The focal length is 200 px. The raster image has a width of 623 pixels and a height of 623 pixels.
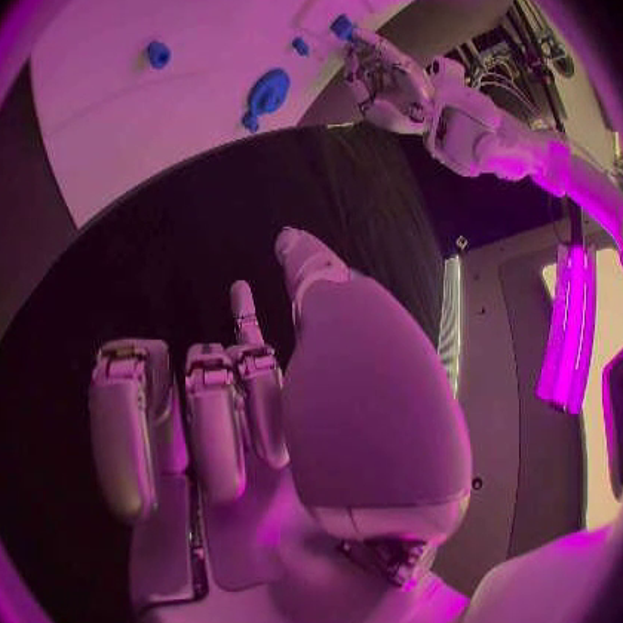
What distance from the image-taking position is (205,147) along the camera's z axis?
20.3 cm

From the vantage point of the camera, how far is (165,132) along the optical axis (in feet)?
0.43

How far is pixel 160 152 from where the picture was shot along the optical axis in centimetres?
14.6

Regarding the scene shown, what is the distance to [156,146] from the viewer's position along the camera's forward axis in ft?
0.44

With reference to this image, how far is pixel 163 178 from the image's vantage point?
0.17 m

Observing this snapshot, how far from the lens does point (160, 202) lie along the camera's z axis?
175 millimetres

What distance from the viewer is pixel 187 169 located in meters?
0.20
